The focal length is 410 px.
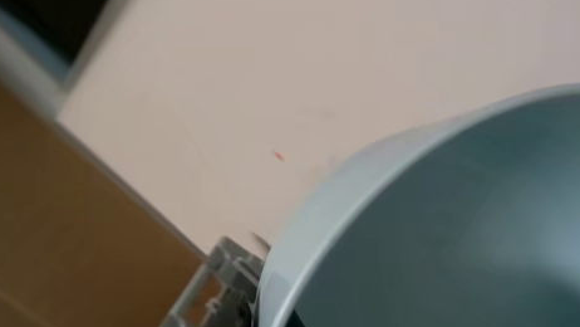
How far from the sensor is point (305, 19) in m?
0.271

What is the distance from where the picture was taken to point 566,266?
12.2 cm

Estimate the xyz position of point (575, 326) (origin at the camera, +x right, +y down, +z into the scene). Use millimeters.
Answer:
(81, 47, 122)

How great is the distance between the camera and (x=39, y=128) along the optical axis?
0.552m

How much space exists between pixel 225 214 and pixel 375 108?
303 mm

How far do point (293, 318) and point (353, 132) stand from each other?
0.838 ft

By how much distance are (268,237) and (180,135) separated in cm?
17.5

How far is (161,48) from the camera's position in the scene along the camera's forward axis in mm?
359

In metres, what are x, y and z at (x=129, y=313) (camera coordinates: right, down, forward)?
(-0.245, 0.229, 0.601)

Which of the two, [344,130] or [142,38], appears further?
[142,38]

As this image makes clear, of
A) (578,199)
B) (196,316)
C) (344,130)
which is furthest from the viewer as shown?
(196,316)

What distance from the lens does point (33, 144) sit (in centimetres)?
54.2

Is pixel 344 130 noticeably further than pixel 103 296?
No

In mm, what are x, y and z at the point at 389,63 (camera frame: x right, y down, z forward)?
(63, -63, 265)

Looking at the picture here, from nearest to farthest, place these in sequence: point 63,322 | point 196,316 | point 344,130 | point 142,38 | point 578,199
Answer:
point 578,199 → point 344,130 → point 142,38 → point 196,316 → point 63,322

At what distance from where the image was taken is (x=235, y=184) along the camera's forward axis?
0.468m

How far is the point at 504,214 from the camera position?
0.121m

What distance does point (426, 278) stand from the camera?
12.7 centimetres

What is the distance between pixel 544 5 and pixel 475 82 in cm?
5.3

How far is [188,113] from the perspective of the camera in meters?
0.410

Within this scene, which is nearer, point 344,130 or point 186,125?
point 344,130

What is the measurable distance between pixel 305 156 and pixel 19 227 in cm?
41.3

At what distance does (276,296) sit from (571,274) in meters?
0.095
